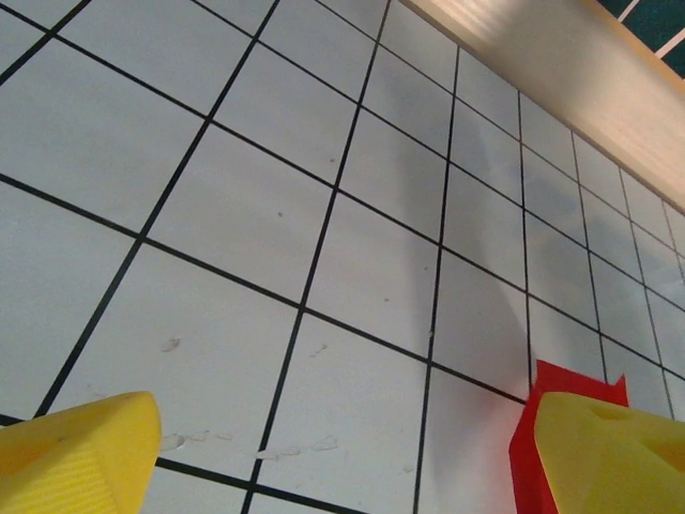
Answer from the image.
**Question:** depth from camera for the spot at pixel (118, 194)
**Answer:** Approx. 9.1in.

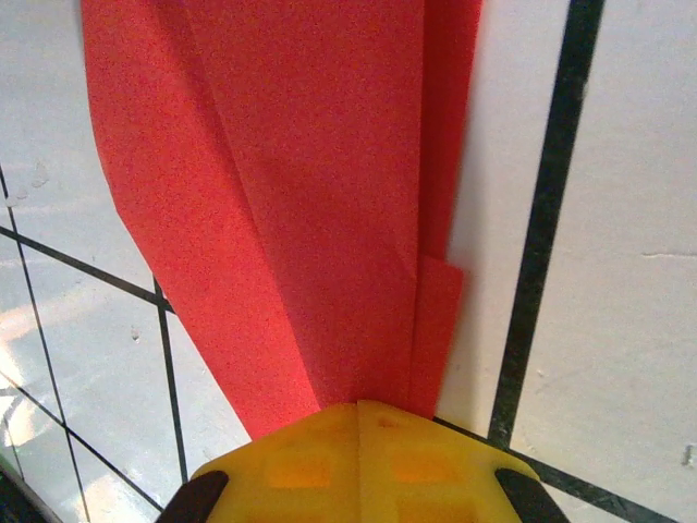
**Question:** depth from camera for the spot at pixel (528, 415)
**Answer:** Approx. 2.8in.

